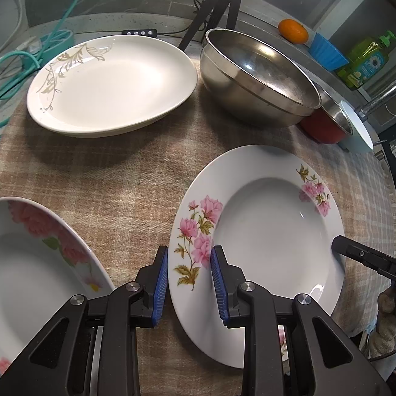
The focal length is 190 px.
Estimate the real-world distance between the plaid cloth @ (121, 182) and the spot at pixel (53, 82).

6.1 inches.

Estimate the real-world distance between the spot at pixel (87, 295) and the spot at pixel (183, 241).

2.9 inches.

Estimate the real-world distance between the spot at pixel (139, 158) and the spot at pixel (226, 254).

4.1 inches.

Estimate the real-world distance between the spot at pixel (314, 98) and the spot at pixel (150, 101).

7.2 inches.

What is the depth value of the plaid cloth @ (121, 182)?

5.5 inches.

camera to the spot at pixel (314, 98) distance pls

6.5 inches.

